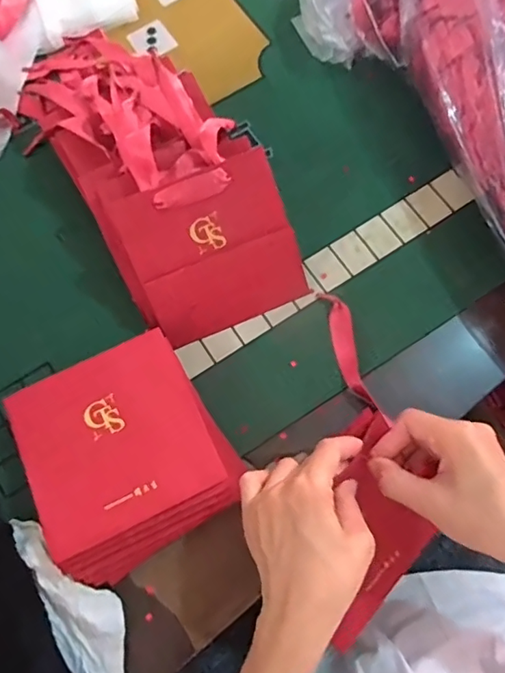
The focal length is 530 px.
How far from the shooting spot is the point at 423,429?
1.226 ft

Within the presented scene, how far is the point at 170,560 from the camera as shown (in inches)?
17.26

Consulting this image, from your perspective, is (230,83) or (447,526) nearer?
(447,526)

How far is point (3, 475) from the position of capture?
1.480ft

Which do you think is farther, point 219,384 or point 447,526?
point 219,384

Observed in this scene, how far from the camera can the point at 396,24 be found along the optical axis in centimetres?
51.5

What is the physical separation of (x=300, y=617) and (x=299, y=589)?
0.57 inches

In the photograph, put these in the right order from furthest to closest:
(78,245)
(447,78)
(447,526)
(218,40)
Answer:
(218,40) > (78,245) > (447,78) > (447,526)

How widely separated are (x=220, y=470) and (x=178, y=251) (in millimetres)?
186

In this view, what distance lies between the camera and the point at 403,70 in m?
0.53

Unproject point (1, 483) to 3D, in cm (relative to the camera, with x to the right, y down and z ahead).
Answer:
(-21.3, 12.4, 44.8)

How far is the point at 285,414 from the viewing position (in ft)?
1.54

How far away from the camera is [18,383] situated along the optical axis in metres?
0.47

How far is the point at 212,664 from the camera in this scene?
0.47 m

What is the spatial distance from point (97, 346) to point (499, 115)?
403 millimetres

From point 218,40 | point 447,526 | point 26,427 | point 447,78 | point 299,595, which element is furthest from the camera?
point 218,40

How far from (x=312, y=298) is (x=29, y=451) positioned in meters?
0.28

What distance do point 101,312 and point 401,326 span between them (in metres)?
0.28

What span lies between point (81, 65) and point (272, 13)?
231 mm

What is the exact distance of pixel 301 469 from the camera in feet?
1.13

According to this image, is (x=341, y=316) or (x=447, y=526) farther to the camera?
(x=341, y=316)

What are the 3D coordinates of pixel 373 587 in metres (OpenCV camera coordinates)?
(0.101, 0.208, 0.439)

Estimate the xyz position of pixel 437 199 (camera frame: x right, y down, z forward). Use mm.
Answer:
(183, -136, 524)
